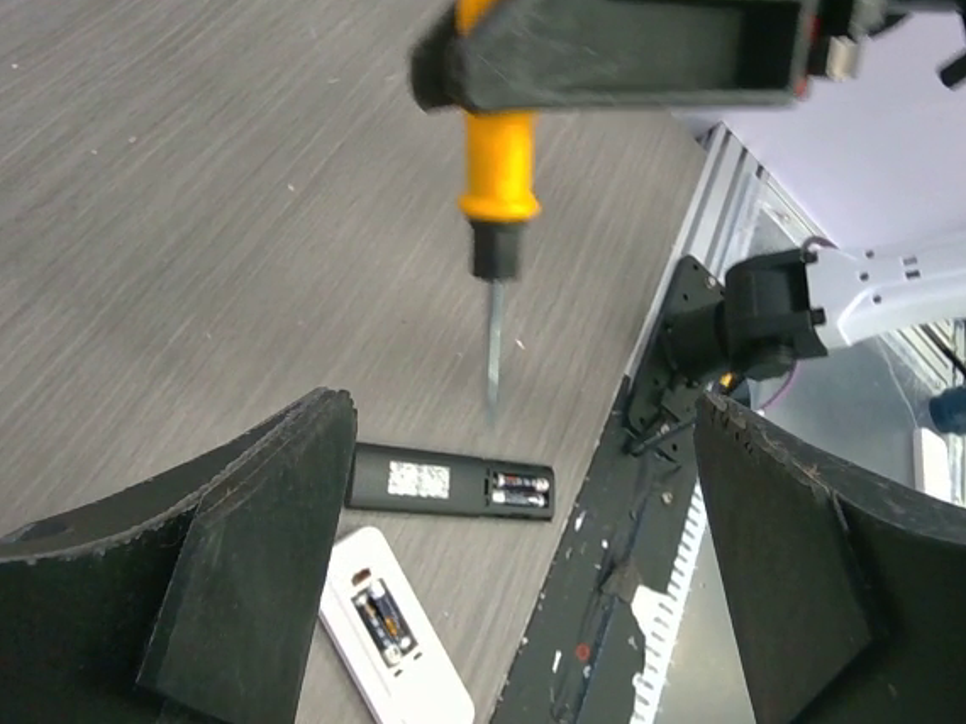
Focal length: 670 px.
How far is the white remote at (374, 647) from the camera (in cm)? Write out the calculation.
Actual size ≈ 4.9 cm
Opposite edges: (346, 663), (428, 619)
Apparent size = sqrt((428 - 346)^2 + (663 - 619)^2) = 93 px
Depth = focal length * actual size / apparent size = 670 * 4.9 / 93 = 35.3 cm
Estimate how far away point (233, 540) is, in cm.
8.7
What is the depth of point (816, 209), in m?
0.806
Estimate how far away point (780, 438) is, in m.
0.107
